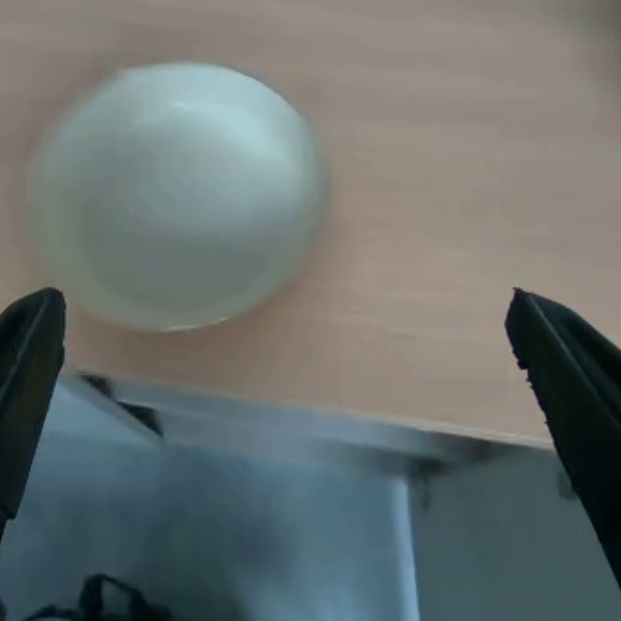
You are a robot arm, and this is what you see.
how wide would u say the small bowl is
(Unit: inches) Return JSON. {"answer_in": 5.8}
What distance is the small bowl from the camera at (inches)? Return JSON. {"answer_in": 12.4}
